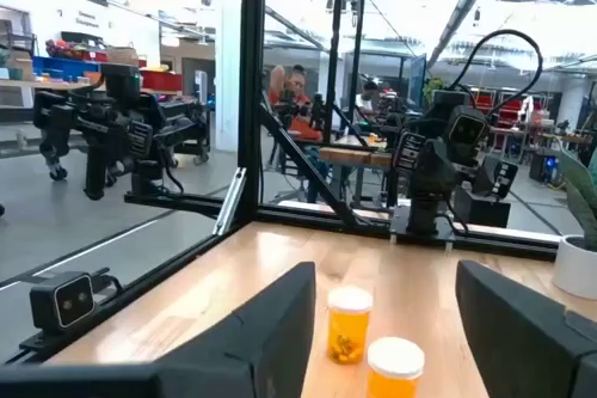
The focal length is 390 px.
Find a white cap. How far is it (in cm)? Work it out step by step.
Position in the image: (397, 356)
Edges: (367, 356), (423, 359)
Span in the image = sqrt((423 - 367)^2 + (359 - 356)^2) = 56 px
True span ≈ 4.4 cm
Distance from the camera = focal length * true span / span in the image = 390 * 4.4 / 56 = 30.6 cm
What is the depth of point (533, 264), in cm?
69.8
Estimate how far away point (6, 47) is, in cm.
279.0
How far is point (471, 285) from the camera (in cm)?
10.0
